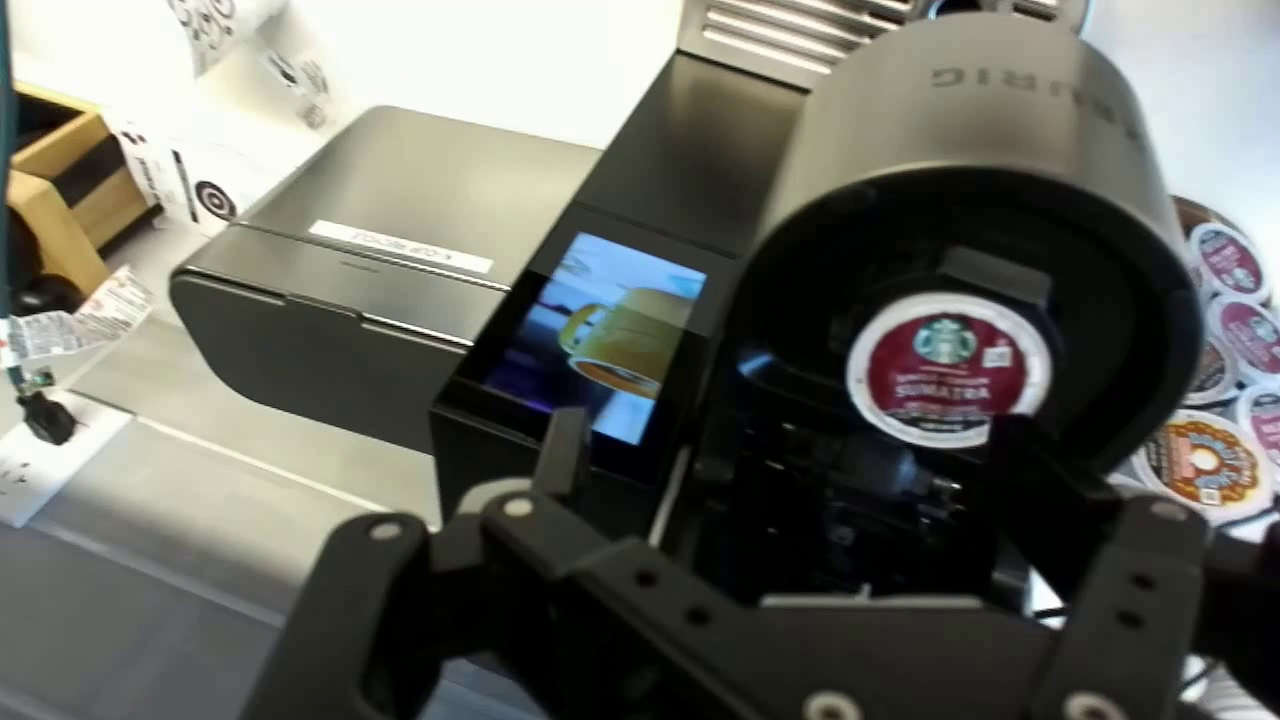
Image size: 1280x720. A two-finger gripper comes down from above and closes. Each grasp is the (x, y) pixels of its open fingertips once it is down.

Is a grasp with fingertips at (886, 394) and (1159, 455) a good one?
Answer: No

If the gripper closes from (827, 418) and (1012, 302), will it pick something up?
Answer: No

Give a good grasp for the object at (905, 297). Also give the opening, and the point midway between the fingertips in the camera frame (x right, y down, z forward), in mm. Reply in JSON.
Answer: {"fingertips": [[812, 319], [1092, 386]], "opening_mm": 76, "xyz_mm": [85, -3, 205]}

